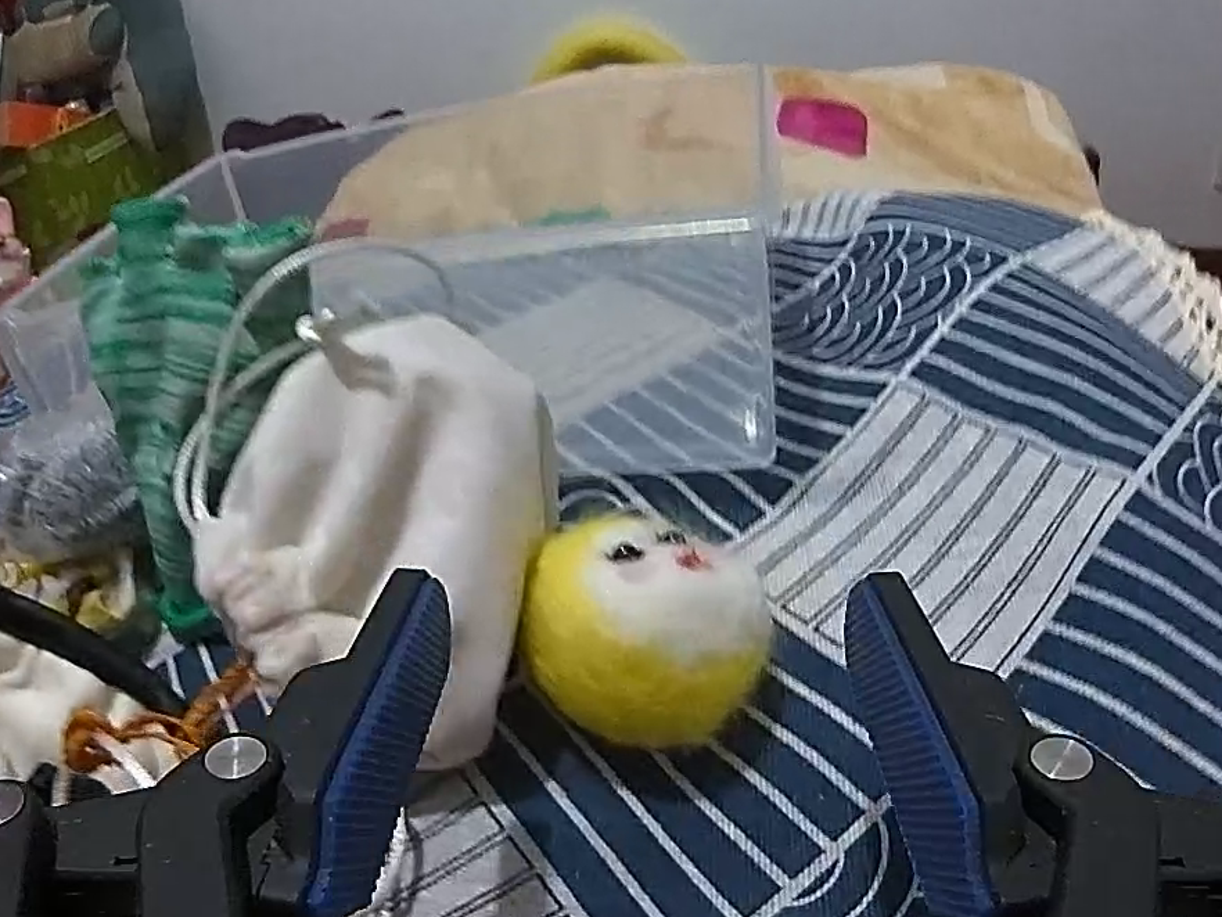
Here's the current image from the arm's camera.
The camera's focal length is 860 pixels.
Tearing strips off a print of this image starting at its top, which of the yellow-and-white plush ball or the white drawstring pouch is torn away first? the white drawstring pouch
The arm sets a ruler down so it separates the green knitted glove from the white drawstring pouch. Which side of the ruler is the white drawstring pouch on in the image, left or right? right
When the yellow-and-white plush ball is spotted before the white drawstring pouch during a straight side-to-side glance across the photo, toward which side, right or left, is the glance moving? left
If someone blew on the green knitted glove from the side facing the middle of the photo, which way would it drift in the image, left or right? left
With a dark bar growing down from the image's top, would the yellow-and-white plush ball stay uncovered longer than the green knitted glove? yes
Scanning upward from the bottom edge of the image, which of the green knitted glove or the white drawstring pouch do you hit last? the green knitted glove
